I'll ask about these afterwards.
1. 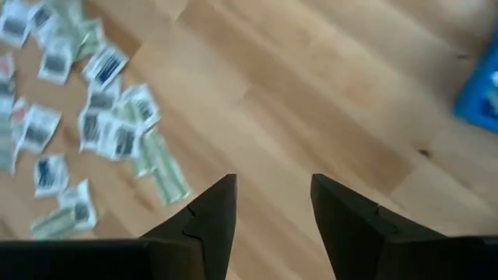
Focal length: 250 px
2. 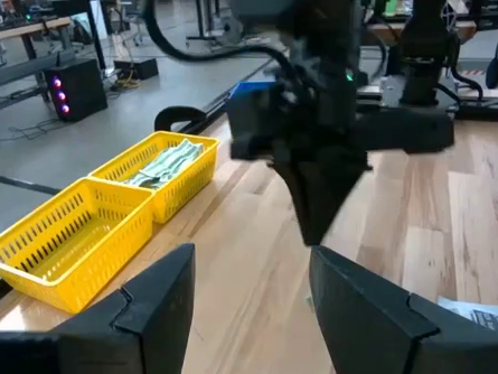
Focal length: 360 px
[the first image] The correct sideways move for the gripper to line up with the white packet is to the left.
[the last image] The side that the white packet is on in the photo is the right.
